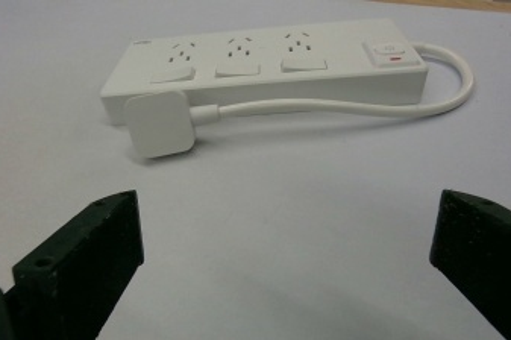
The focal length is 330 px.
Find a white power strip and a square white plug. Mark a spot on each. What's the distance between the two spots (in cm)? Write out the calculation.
White power strip: at (269, 64), depth ≈ 22.3 cm
Square white plug: at (161, 123), depth ≈ 19.0 cm
Difference in the image plane ≈ 7.8 cm
Depth difference = 22.3 − 19.0 = 3.3 cm
Distance = √(difference in the image plane² + depth difference²) = √(7.8² + 3.3²) = 8.5 cm
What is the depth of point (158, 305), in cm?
13.6
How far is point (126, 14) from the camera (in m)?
0.396
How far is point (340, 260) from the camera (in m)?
0.144
